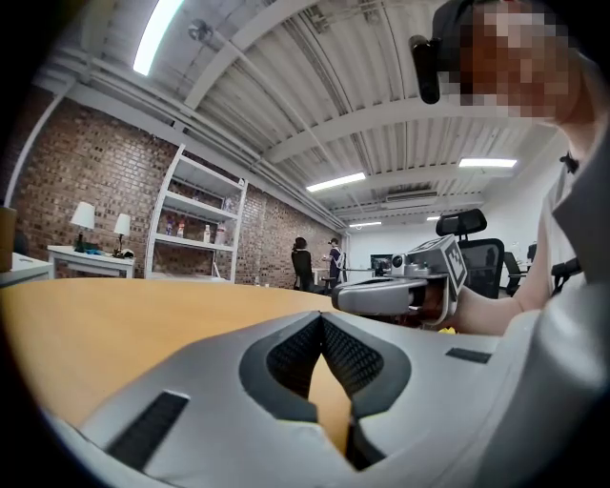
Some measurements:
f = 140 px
The surface at <416, 310> sits 0.13 metres from the camera.
The surface at <262, 299> sits 0.48 metres from the camera.
The surface at <304, 203> sits 3.89 metres from the camera.
The surface at <376, 190> sits 3.71 metres from the camera.
The surface at <272, 115> sits 1.68 metres from the camera.
The surface at <399, 181> sits 2.80 metres from the camera.
As the crow flies, the surface at <399, 181> to the surface at <262, 299> is 3.45 metres.
